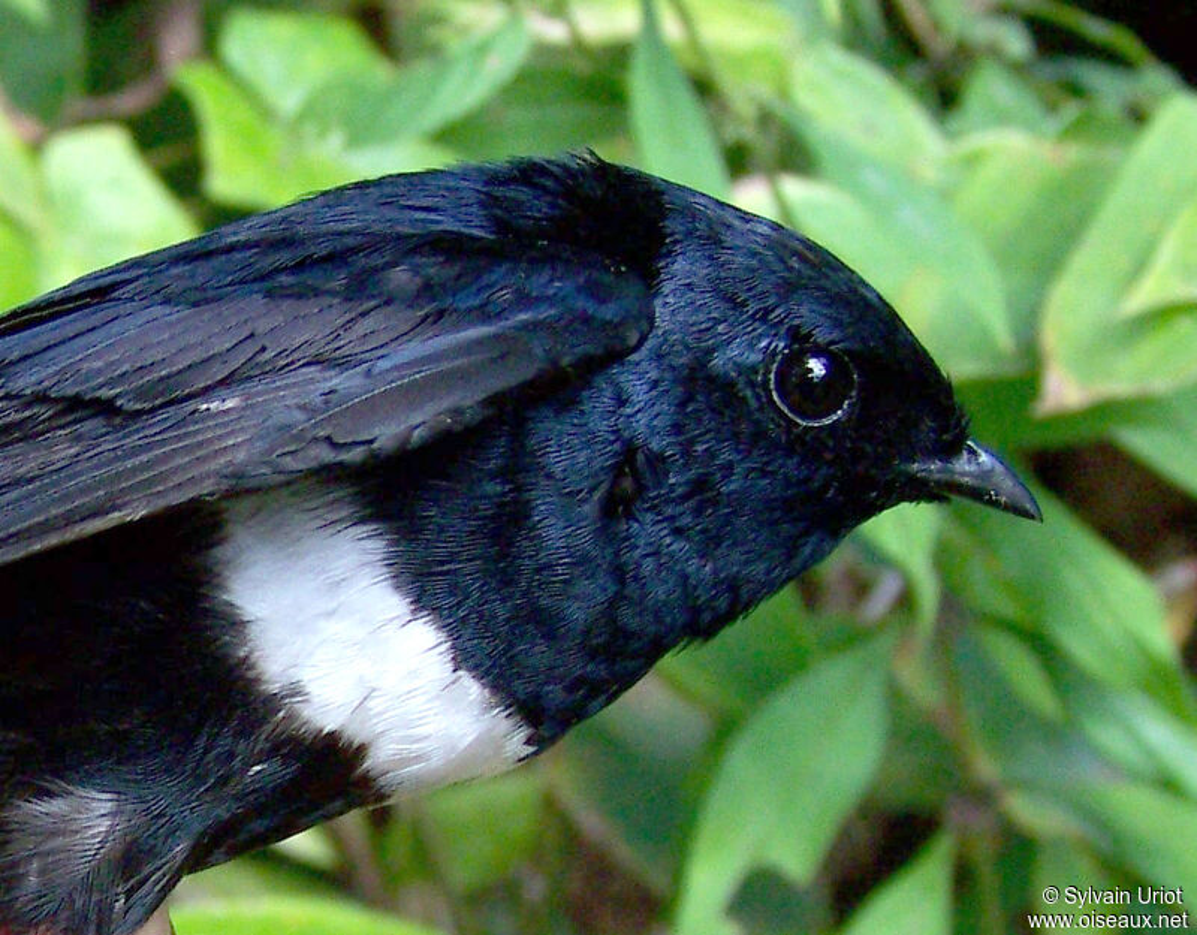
Between pixel (620, 452) and the green leaf located at (910, 258), which is further from where the shot was taken?
The green leaf located at (910, 258).

Is pixel (910, 226) more in the foreground than pixel (443, 594)?
no

Check whether the distance from the camera to pixel (569, 352) exceeds 0.1 m.
yes

Could you tell me how far apart the green leaf located at (910, 258) and pixel (569, 352) really are?
0.070 m

If I drew a straight line from pixel (620, 452) to pixel (443, 594), how long would it be?
Around 0.014 m.

